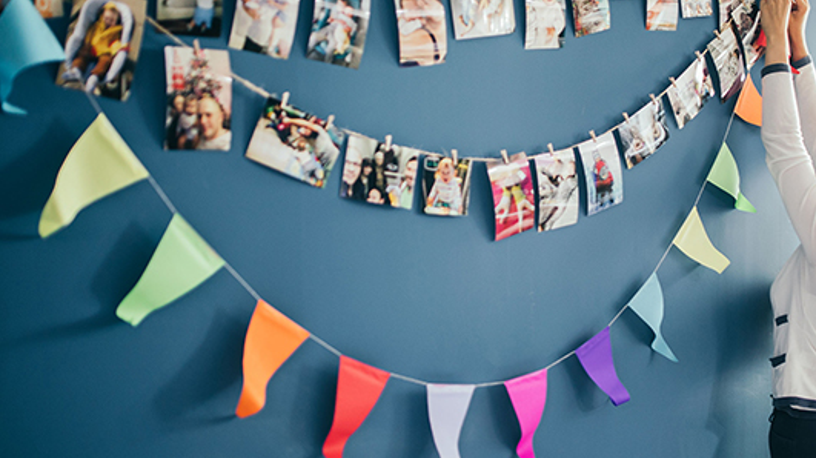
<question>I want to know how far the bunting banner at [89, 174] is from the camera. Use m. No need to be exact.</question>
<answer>1.02 meters</answer>
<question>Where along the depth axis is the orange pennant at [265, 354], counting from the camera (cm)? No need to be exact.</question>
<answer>110 centimeters</answer>
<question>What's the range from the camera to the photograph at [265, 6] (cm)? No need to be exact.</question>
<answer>112 centimeters</answer>
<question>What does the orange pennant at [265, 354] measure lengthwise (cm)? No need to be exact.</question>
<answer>17 centimeters</answer>
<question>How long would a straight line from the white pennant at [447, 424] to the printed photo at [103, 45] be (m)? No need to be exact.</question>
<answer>0.79 meters</answer>
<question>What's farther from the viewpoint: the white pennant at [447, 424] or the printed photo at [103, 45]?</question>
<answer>the white pennant</answer>
